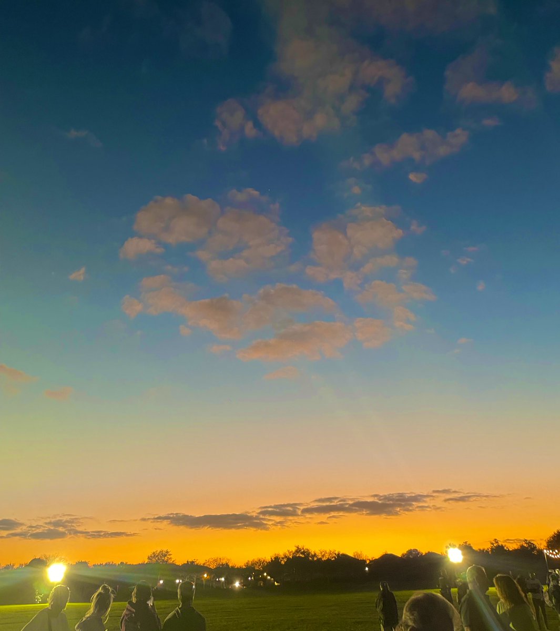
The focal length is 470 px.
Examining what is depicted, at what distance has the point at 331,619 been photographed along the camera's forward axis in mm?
29438

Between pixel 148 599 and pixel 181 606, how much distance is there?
2.14 metres

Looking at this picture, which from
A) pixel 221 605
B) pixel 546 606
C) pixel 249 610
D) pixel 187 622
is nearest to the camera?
pixel 187 622

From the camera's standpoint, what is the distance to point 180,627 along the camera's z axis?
6539mm

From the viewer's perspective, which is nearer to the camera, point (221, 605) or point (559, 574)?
point (559, 574)

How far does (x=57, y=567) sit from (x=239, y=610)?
3349 centimetres

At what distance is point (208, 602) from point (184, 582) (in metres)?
56.4

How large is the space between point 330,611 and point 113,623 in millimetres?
16544

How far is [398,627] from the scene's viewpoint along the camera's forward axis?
138 inches

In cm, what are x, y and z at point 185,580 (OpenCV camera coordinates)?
(-159, 445, 783)

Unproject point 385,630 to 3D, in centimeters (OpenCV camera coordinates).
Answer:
(340, 1020, 1509)

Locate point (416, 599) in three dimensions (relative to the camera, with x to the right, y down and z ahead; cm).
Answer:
(106, 220, 361)

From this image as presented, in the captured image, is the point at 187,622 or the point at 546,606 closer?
the point at 187,622

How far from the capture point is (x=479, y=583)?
7.68 metres

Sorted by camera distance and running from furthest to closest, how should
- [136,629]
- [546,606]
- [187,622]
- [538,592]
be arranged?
1. [546,606]
2. [538,592]
3. [136,629]
4. [187,622]

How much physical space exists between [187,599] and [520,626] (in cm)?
522

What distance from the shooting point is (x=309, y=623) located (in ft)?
92.4

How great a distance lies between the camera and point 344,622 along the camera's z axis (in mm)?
27344

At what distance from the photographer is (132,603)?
335 inches

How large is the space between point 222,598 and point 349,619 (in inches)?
1913

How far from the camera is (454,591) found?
5641cm

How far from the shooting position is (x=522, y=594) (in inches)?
300
